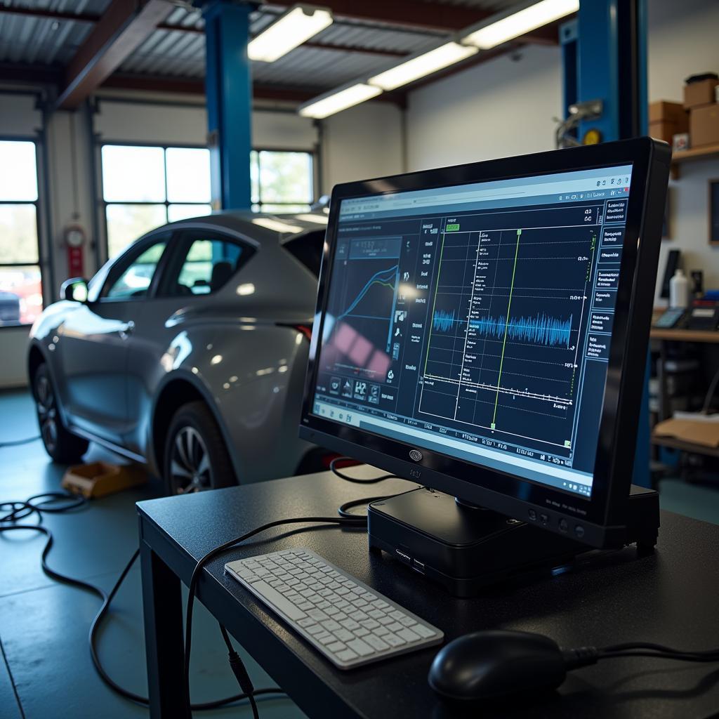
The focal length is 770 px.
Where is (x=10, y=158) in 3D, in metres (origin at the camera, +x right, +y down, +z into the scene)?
(-4.08, -2.35, 9.00)

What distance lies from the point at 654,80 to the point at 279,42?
3.17 metres

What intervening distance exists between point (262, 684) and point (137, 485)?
2377 millimetres

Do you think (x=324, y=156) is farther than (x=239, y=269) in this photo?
Yes

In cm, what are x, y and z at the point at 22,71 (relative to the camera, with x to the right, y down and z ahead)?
(-393, -336, 900)

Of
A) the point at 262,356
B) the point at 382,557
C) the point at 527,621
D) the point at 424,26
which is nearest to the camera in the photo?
the point at 527,621

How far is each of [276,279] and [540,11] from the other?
3.57m

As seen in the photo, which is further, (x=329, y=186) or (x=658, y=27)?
(x=329, y=186)

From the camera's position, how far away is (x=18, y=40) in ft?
26.6

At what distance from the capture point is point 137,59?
904cm

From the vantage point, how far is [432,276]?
1.15 m

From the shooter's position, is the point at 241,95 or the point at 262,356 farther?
the point at 241,95

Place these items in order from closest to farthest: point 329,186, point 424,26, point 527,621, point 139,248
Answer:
point 527,621 → point 139,248 → point 424,26 → point 329,186

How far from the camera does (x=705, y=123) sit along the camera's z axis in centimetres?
518

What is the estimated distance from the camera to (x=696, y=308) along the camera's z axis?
5.00 m

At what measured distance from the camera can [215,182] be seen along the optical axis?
592 centimetres

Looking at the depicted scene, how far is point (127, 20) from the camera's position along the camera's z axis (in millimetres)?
6266

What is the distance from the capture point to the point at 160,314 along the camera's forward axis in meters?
3.50

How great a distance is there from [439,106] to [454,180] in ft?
32.1

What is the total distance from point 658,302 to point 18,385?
23.2ft

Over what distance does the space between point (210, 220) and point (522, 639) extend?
2.96 meters

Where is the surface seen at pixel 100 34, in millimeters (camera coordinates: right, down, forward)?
(-2466, -3093, 7320)

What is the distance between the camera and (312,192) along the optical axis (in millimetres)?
10938
